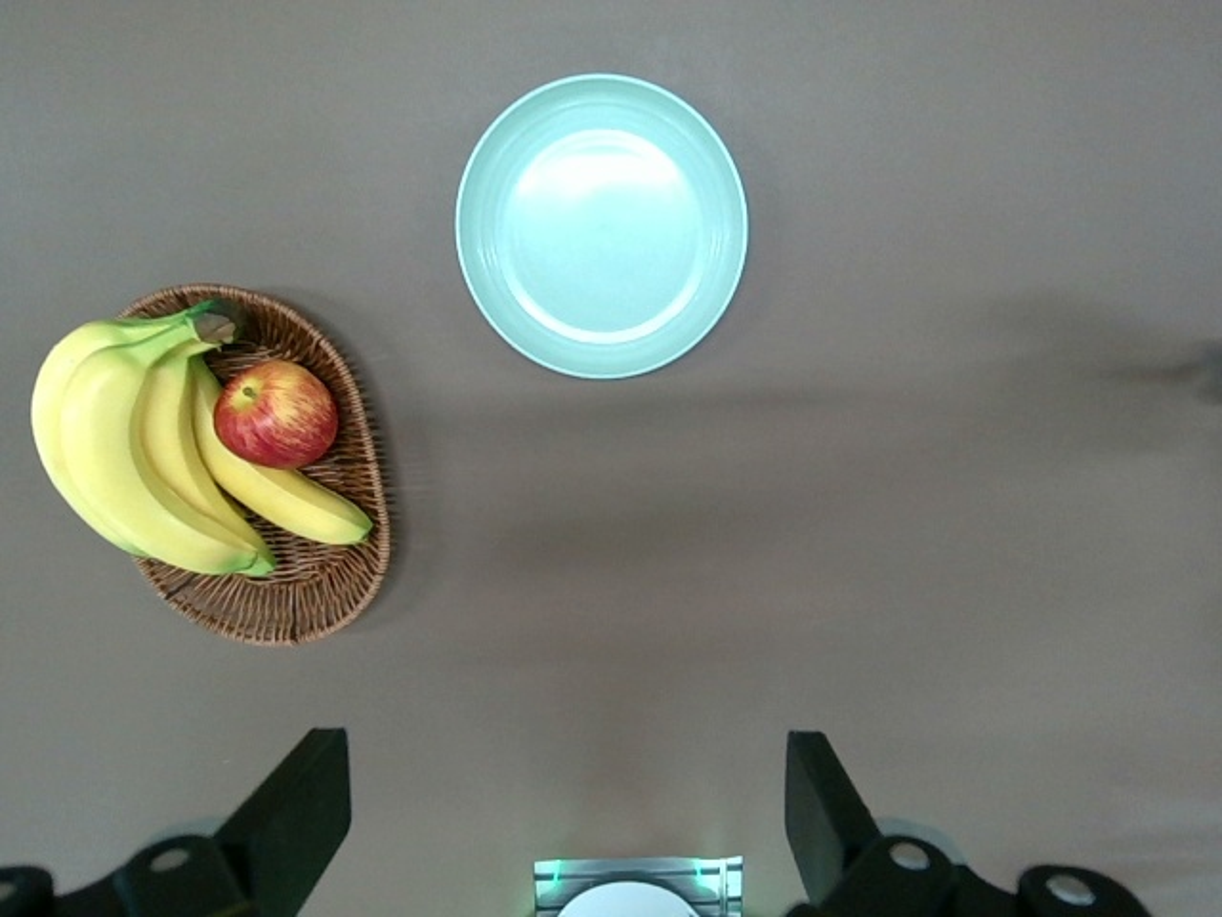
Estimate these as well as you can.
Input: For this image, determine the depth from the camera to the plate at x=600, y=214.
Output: approximately 517 millimetres
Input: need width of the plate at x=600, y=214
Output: approximately 197 millimetres
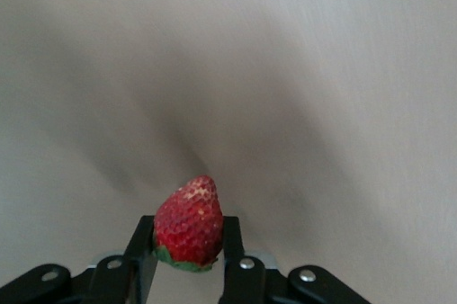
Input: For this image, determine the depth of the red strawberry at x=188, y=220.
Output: approximately 134 millimetres
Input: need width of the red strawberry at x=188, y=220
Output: approximately 28 millimetres
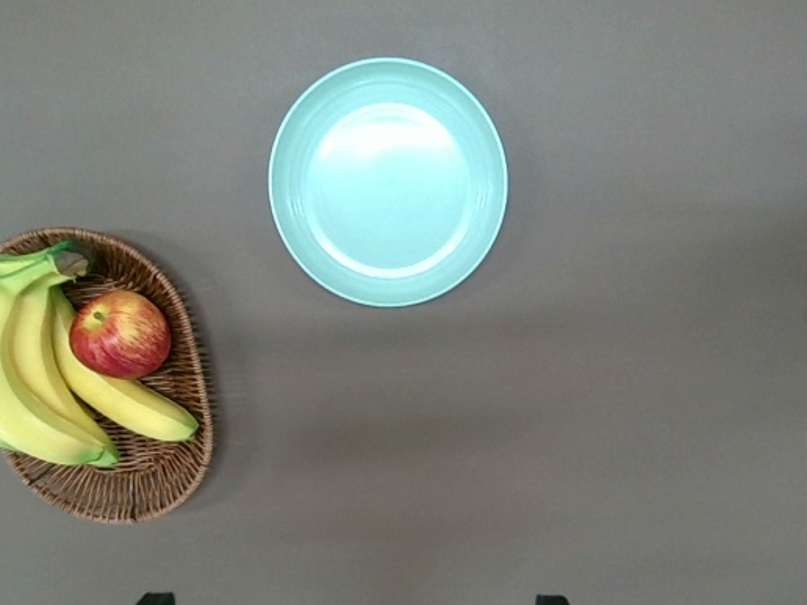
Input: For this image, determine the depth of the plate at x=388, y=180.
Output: approximately 519 millimetres
